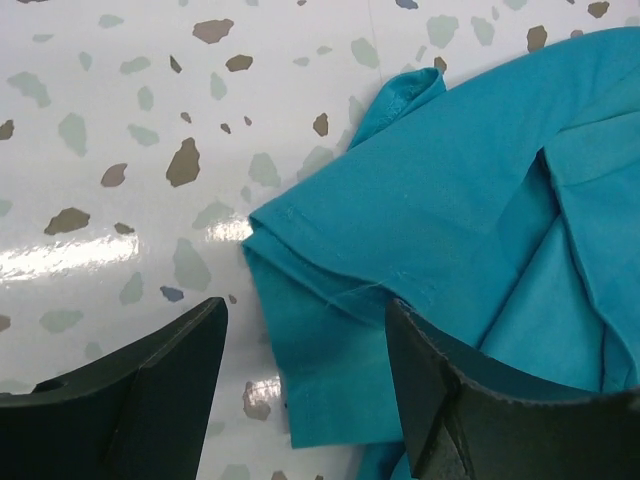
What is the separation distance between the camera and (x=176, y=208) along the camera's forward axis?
188 mm

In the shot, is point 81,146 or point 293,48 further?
point 293,48

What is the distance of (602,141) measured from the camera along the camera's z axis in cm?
23.5

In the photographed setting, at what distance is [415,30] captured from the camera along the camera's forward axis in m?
0.224

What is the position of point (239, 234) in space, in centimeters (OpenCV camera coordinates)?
(-4.3, -0.4, 19.5)

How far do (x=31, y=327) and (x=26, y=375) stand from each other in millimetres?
21

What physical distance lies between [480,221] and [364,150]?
7.3 cm

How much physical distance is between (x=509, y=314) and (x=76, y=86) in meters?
0.247

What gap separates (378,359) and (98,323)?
0.134m

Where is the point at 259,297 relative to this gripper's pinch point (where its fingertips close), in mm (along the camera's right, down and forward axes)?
(-25, 2, 44)

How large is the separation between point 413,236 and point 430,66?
104 millimetres

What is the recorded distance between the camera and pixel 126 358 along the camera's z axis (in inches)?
3.48

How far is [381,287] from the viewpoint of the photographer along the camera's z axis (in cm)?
19.2

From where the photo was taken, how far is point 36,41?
0.580 feet

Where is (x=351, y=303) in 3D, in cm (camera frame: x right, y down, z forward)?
(1.2, 2.9, 19.0)

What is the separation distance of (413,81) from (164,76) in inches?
5.13

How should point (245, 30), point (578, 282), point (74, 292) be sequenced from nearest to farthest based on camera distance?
1. point (74, 292)
2. point (245, 30)
3. point (578, 282)

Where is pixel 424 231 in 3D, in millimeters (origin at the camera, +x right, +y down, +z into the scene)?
(50, -6, 200)

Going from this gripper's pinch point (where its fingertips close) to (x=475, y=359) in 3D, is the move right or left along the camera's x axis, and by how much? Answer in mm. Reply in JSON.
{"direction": "right", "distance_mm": 42}

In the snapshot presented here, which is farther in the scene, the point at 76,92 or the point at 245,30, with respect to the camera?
the point at 245,30

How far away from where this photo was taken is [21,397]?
0.197ft

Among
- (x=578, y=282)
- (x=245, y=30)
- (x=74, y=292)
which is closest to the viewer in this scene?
(x=74, y=292)

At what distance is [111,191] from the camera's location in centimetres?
18.2

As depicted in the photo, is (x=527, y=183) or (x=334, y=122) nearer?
(x=334, y=122)

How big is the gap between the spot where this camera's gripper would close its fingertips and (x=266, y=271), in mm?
51

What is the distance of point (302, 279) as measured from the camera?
190 mm

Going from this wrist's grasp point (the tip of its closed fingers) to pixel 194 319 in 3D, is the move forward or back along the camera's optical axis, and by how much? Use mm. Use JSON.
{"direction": "back", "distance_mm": 30}
